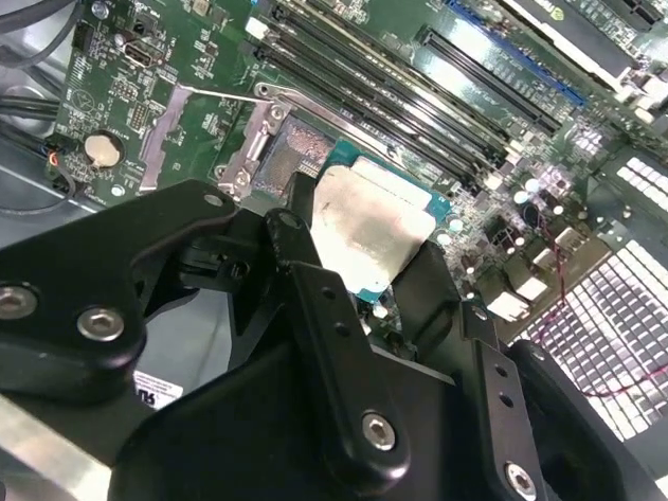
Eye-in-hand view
larger camera distance the point at (89,232) or the point at (456,244) = point at (456,244)
the point at (551,234) farther than the point at (641,201) by (cm) = 5
distance from camera to the point at (575,296) (cm) = 24
camera range to the point at (562,231) (cm) = 25
viewer distance to the point at (124,25) (cm) = 21
the point at (124,25) distance from the point at (551,234) (cm) = 27
